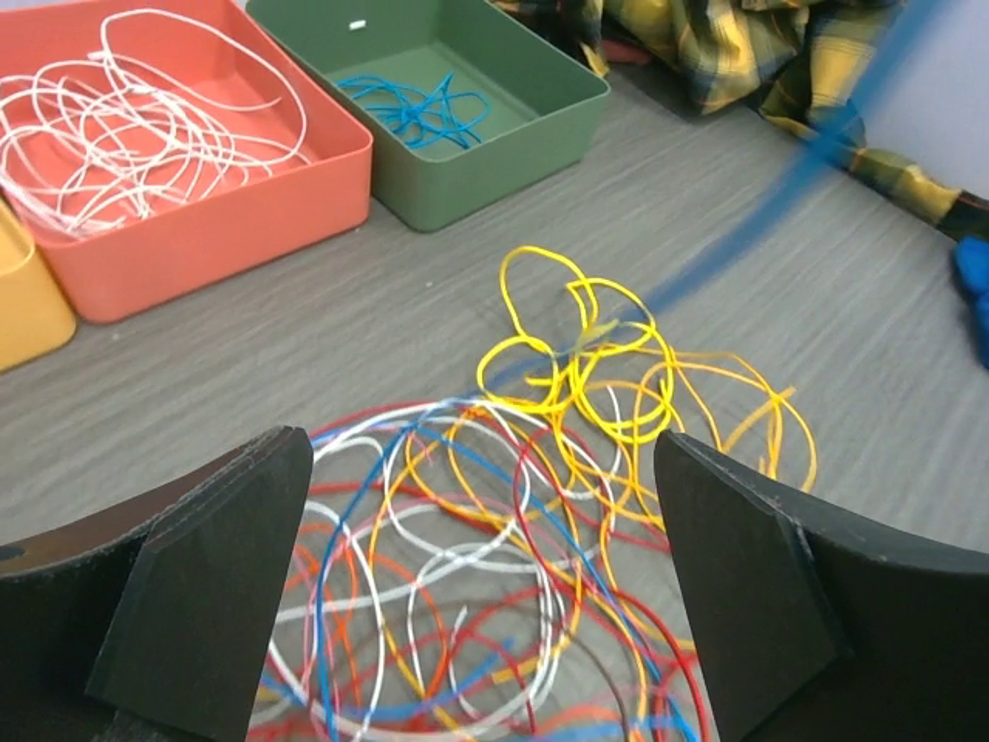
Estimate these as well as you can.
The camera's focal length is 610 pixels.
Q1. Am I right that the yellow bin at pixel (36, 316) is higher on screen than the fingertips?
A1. yes

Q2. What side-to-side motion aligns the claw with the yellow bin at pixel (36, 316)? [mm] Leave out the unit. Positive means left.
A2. 215

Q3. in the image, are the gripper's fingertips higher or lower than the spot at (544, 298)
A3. lower

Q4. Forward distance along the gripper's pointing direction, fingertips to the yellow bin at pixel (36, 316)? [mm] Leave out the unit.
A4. 124

